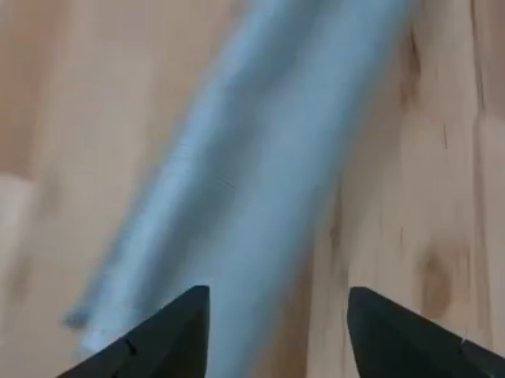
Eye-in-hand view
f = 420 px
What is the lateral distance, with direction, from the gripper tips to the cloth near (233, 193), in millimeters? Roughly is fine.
18 to the left

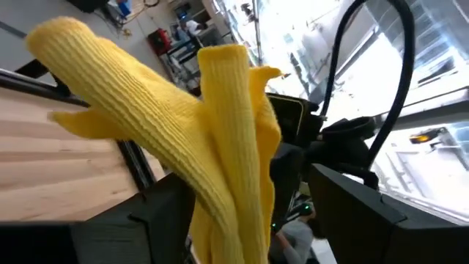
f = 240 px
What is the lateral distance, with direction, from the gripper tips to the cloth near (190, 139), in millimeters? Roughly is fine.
26 to the left

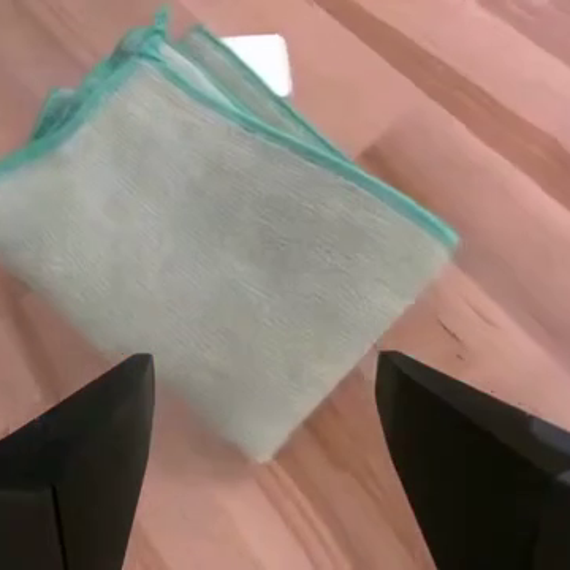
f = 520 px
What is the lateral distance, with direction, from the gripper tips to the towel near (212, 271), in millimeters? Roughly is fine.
14 to the left

